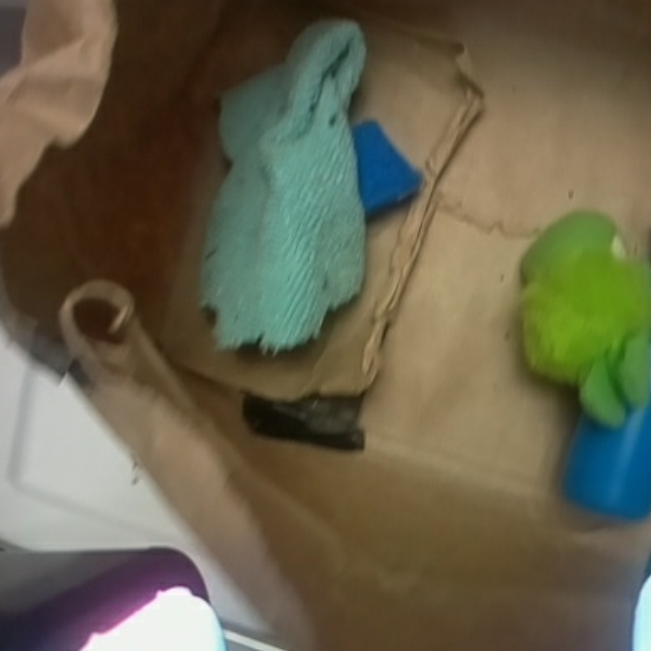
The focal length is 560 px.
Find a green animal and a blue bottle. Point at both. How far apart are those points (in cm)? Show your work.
Green animal: pixel (591, 300), depth ~ 17.2 cm
Blue bottle: pixel (614, 473), depth ~ 18.3 cm
Difference in the image plane ~ 5.7 cm
Depth difference = 18.3 - 17.2 = 1.1 cm
Distance = sqrt(difference in the image plane**2 + depth difference**2) = sqrt(5.7**2 + 1.1**2) = 5.8 cm
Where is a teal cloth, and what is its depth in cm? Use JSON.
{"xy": [285, 246], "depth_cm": 17.0}
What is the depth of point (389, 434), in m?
0.219
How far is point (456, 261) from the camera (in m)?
0.216
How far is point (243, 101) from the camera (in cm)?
19.7
